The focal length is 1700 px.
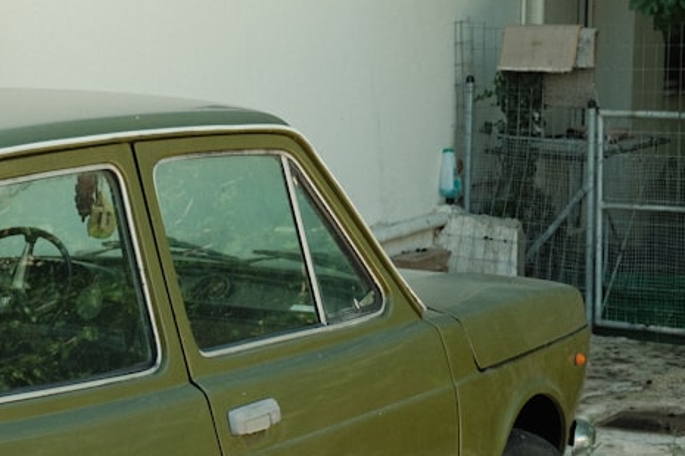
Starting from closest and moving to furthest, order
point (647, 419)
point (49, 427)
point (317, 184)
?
point (49, 427)
point (317, 184)
point (647, 419)

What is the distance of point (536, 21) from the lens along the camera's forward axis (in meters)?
12.3

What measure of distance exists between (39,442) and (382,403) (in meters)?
1.25

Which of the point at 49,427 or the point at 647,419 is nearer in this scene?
the point at 49,427

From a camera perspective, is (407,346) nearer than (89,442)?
No

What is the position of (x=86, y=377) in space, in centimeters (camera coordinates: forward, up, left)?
(354, -31, 54)

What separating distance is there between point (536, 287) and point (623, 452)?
9.05 feet

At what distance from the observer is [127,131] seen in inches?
149

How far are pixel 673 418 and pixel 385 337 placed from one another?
453cm

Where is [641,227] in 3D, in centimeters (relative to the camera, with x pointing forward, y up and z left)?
(1196, 0, -205)

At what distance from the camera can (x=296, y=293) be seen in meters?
4.25

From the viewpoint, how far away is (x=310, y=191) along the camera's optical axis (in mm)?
4362

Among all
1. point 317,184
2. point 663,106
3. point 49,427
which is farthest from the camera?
point 663,106

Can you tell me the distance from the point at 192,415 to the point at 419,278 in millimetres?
1683

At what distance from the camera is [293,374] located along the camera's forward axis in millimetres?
4052

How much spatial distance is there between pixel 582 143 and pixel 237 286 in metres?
7.75

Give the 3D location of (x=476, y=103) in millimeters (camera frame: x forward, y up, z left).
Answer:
(11588, 833, -895)

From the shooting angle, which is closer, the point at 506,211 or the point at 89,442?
the point at 89,442

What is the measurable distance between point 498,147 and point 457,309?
688 centimetres

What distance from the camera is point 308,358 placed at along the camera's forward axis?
4146 millimetres

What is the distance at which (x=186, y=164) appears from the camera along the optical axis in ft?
13.0

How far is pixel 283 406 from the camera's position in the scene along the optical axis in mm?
3967

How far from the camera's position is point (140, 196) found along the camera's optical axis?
149 inches
